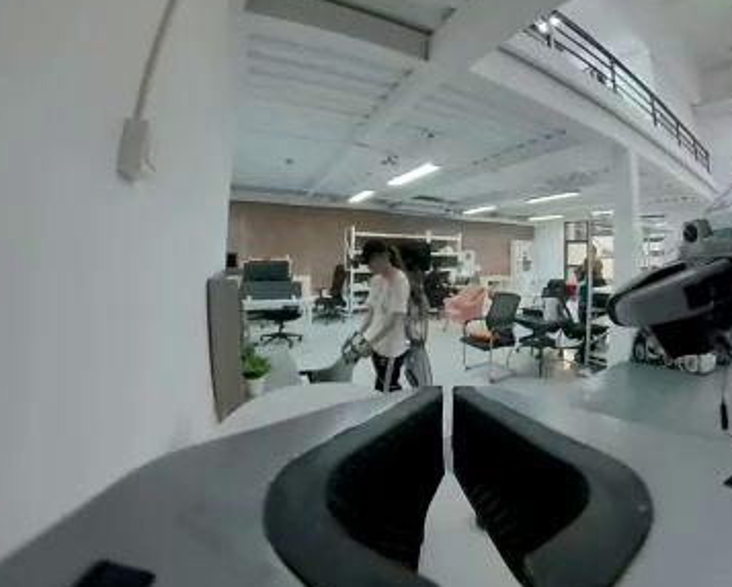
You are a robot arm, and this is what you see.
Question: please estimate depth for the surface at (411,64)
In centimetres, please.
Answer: 162.6

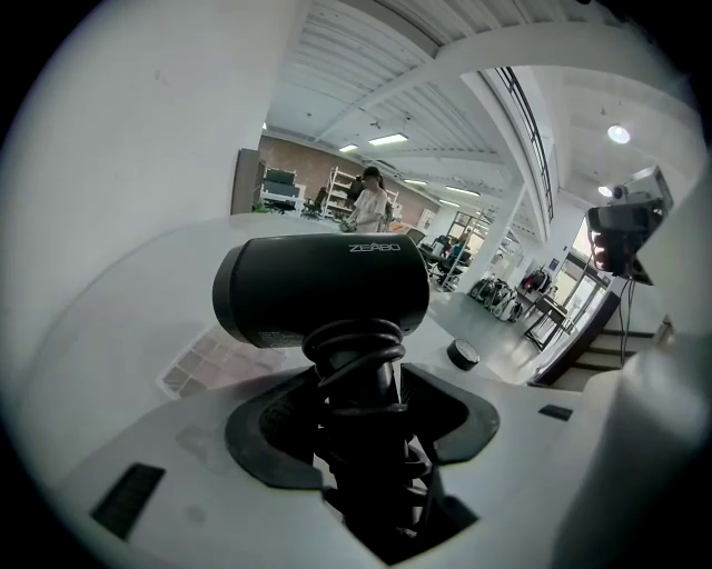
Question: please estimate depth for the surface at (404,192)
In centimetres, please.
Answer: 516.2

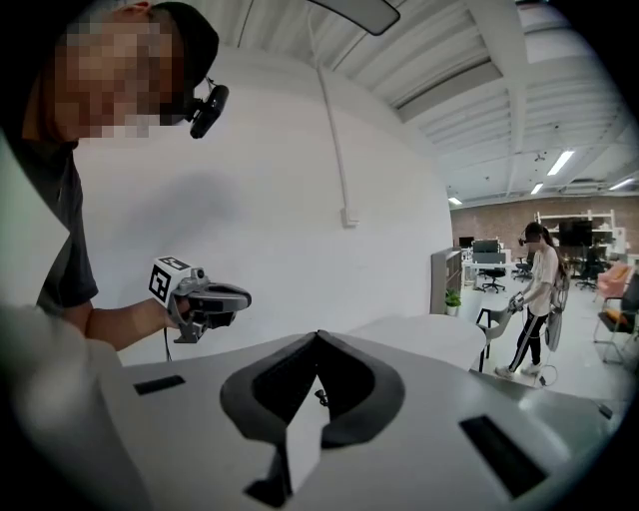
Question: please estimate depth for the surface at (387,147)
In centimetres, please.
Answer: 107.4

